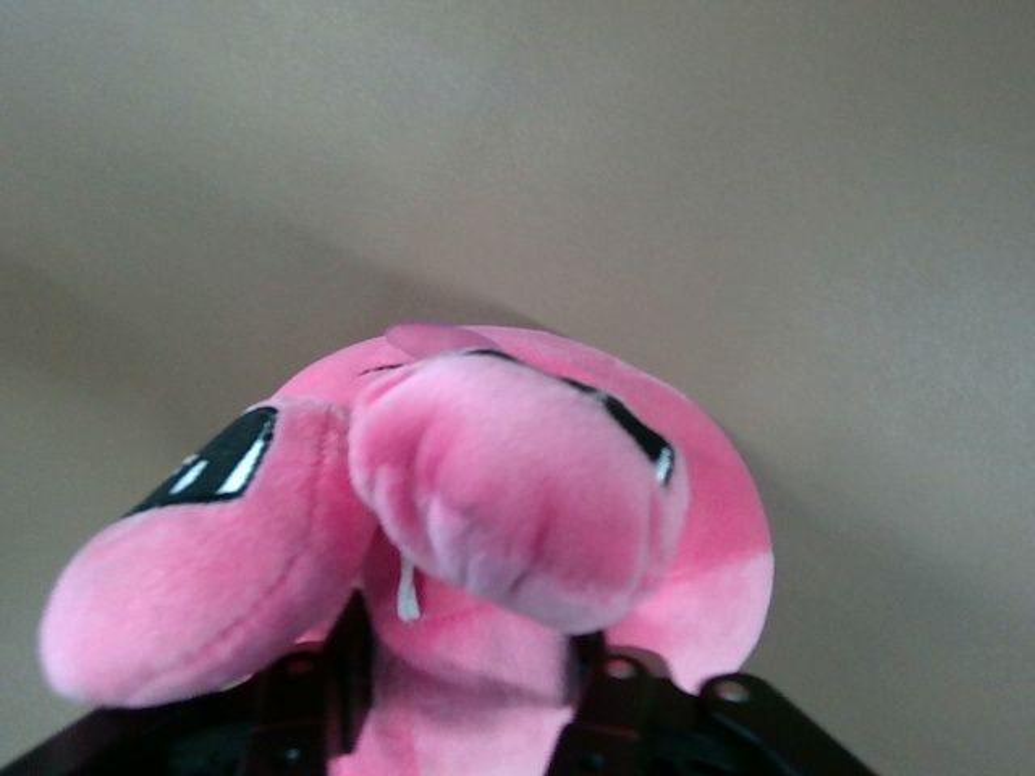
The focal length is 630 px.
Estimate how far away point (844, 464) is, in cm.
25.2
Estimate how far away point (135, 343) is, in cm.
28.0
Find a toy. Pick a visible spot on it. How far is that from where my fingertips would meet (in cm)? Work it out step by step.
Where the fingertips would meet: pixel (480, 618), depth ≈ 16.4 cm
Toy: pixel (518, 485), depth ≈ 11.5 cm
Ahead = object depth - fingertip depth = 11.5 - 16.4 = -4.9 cm
Right of the fingertips ≈ 1.0 cm
Down from the fingertips ≈ -4.2 cm
Total distance = √(ahead² + right² + down²) = √((-4.9)² + 1.0² + (-4.2)²) = 6.5 cm
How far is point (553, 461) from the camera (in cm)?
11.8
